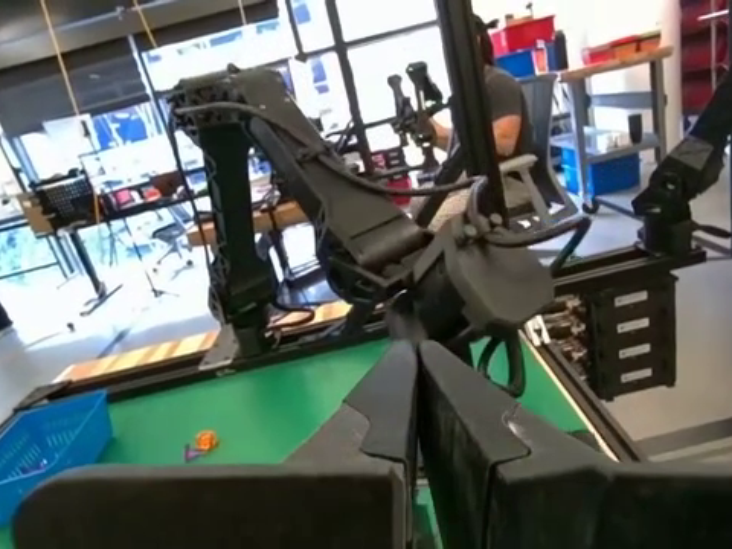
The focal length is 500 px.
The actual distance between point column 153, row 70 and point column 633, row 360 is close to 4.07 metres.
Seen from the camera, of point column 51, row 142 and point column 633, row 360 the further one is point column 51, row 142.
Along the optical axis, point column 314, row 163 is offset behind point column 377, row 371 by 0.32 metres.
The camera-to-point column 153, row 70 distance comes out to 3.80 metres.
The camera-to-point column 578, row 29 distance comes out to 3.54 metres.
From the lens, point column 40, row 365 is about 3.23 metres away.
